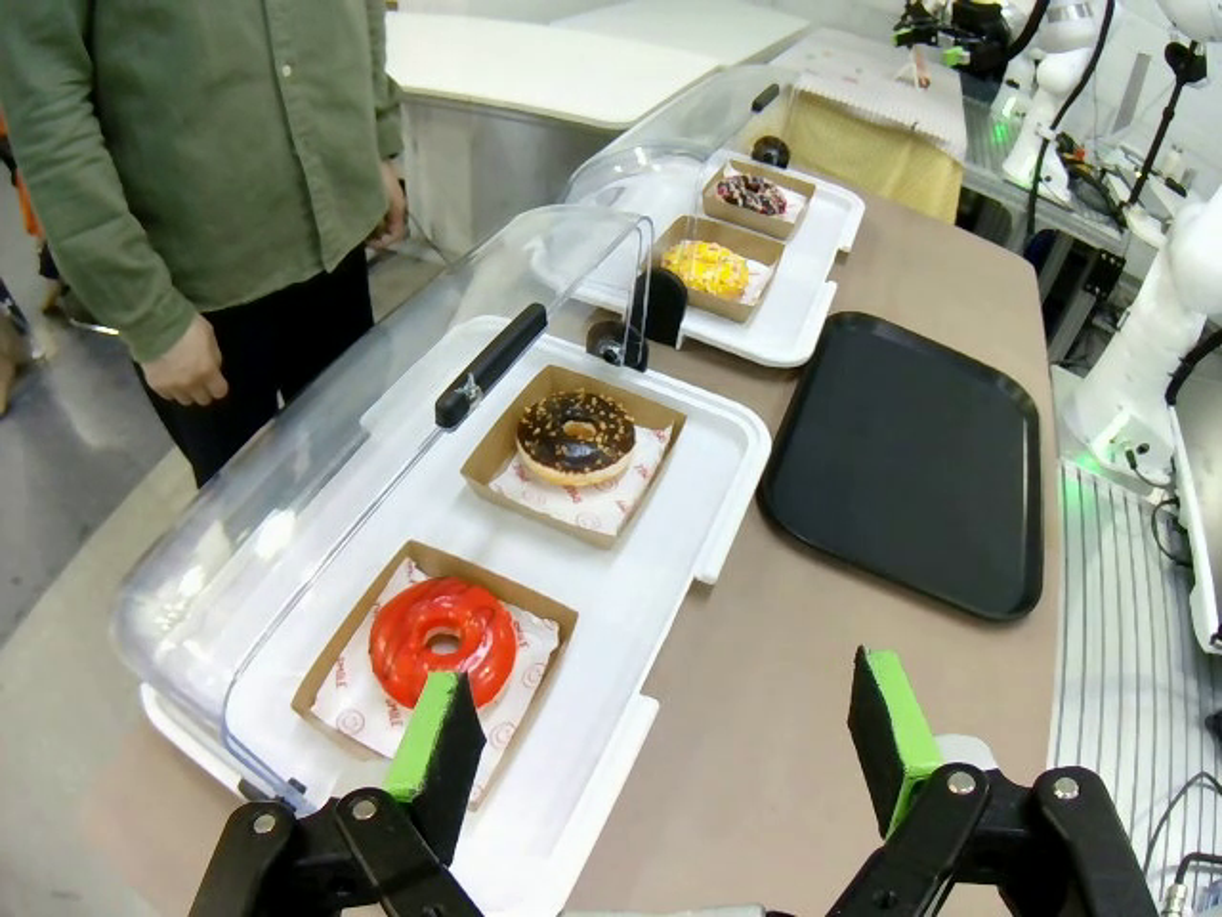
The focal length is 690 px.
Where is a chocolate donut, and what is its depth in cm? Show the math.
Pixel: (575, 434)
Endpoints: (516, 438), (634, 438)
Apparent size = 634 - 516 = 118 px
Actual size ≈ 9.3 cm
Depth = focal length · actual size / apparent size = 690 · 9.3 / 118 = 54.4 cm
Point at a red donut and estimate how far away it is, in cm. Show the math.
Pixel: (447, 606)
Endpoints: (369, 644), (516, 640)
Apparent size = √((516 - 369)² + (644 - 640)²) = 147 px
Actual size ≈ 9.1 cm
Depth = focal length · actual size / apparent size = 690 · 9.1 / 147 = 42.7 cm
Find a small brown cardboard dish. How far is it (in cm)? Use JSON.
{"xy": [499, 447], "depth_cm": 52.8}
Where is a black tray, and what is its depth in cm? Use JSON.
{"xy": [902, 472], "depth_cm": 58.9}
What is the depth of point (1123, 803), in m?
0.506
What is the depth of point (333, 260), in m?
0.717
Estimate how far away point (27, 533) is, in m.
1.334
